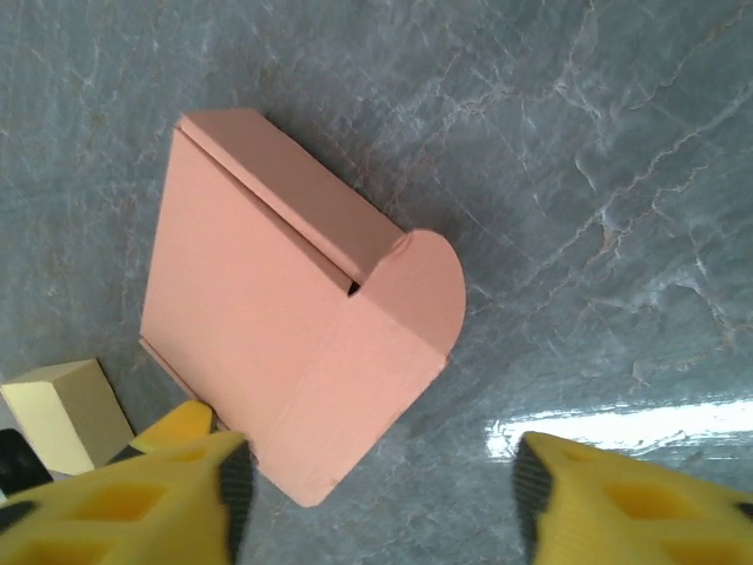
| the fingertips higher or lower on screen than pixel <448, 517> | higher |
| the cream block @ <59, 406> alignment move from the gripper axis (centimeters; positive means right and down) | (-27.9, 19.9) |
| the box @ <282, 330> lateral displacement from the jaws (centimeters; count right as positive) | -4.1 |
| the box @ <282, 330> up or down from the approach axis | down |
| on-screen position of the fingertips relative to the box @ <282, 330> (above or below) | below |
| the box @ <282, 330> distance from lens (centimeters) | 18.9 |
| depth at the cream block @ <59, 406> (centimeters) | 39.3 |
